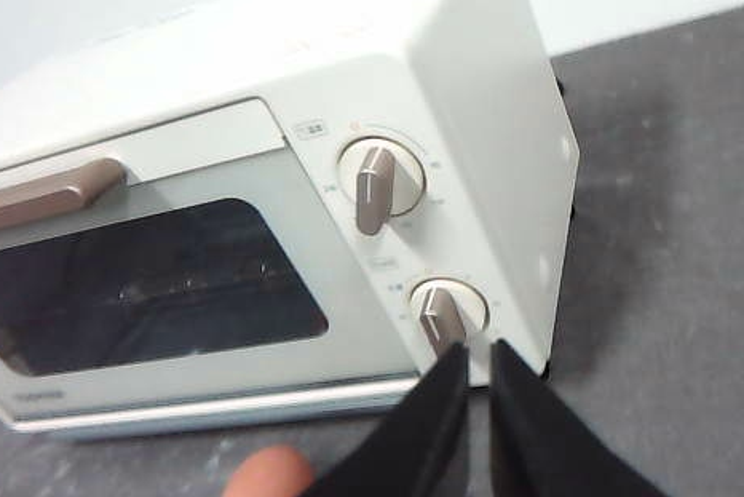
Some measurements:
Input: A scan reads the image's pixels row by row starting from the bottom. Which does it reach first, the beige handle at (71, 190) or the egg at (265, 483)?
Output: the egg
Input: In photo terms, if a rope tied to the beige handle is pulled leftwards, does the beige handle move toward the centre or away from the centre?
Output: away from the centre
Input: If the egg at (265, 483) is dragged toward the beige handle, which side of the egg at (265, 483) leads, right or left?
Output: left
